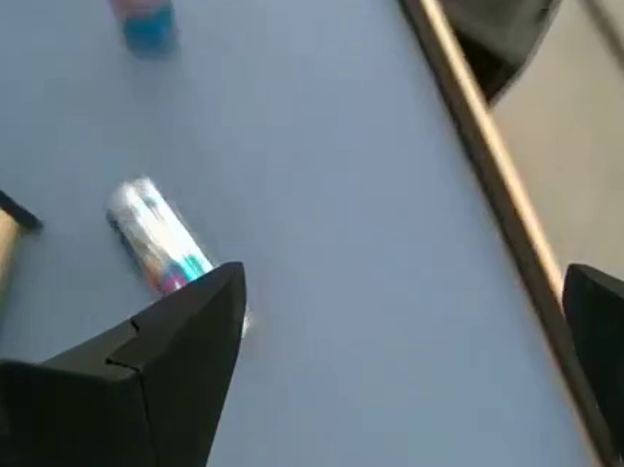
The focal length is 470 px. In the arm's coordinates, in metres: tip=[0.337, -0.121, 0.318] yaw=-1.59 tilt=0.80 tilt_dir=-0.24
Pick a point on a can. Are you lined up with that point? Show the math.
Can: at (150, 33)
Where the gripper would land if lowered straight down: (300, 374)
Offset right in the picture ≈ -0.157 m
Offset up in the picture ≈ 0.285 m
Picture right, in the arm's axes = (cos(yaw), sin(yaw)) = (cos(-1.59), sin(-1.59)) = (-0.019, -1.000)
Picture up, in the arm's axes = (-sin(yaw), cos(yaw)) = (1.000, -0.019)
Move = offset right · picture right + offset up · picture up = -0.157 · (-0.019, -1.000) + 0.285 · (1.000, -0.019) = (0.288, 0.152) m
Target = tip + move = (0.337, -0.121) + (0.288, 0.152) = (0.625, 0.031) m
Length of the move = √(0.288² + 0.152²) = 0.326 m
Lined up (within 0.02 m)? 0.326 ≥ 0.02, so no
